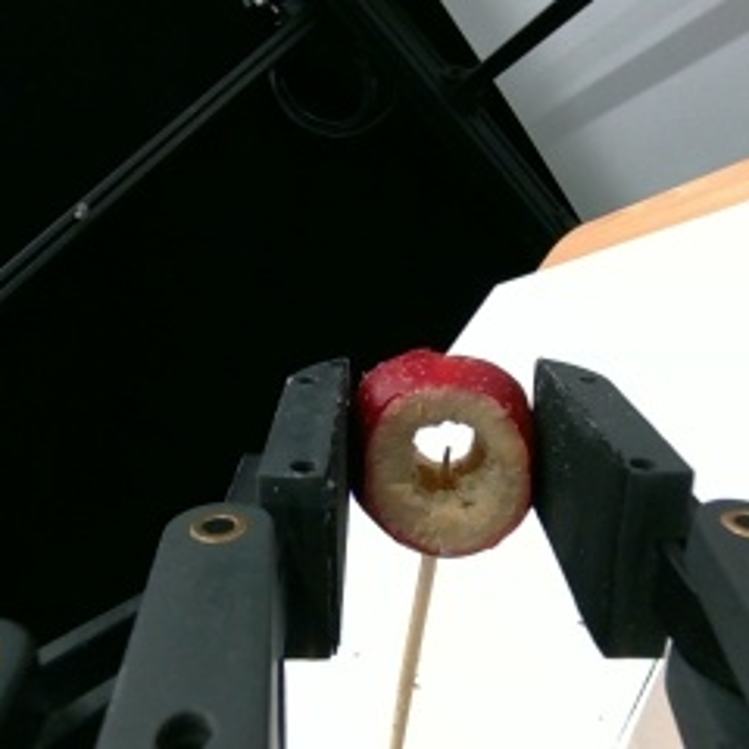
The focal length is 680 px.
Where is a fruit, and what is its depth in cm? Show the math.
Pixel: (444, 500)
Edges: (360, 454), (528, 454)
Apparent size = 528 - 360 = 168 px
Real size: about 2.4 cm
Distance = focal length * real size / apparent size = 680 * 2.4 / 168 = 9.7 cm
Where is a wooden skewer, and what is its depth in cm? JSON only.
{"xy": [419, 610], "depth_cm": 32.1}
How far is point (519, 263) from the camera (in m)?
1.631
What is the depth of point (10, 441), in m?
1.118
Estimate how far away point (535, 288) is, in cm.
53.3
